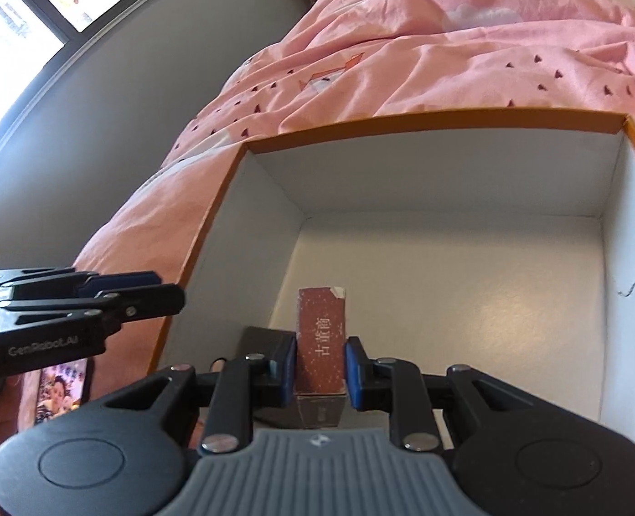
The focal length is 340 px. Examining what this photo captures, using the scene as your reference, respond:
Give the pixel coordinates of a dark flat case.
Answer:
(261, 343)

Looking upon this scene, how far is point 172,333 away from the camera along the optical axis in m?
0.22

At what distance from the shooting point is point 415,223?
0.30m

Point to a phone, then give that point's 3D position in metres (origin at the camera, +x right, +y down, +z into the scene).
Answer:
[61, 389], at (-0.238, 0.120, 0.234)

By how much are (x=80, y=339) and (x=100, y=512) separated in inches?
4.25

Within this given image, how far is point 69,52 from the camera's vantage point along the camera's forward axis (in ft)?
2.93

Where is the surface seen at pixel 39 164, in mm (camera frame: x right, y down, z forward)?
(-1018, -346, 911)

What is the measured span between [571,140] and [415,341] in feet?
0.61

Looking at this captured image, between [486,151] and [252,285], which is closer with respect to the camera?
[486,151]

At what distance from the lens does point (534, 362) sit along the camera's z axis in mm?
198

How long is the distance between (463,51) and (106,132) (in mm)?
1268

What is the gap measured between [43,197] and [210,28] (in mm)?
1050

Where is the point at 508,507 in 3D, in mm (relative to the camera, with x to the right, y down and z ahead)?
(29, 38, 35)

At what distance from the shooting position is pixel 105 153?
3.641 feet

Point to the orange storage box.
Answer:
(441, 122)

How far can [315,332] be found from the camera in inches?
5.47

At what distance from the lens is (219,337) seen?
0.27 meters

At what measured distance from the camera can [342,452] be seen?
0.05m

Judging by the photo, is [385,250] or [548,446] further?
[385,250]

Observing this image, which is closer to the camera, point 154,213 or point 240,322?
point 240,322
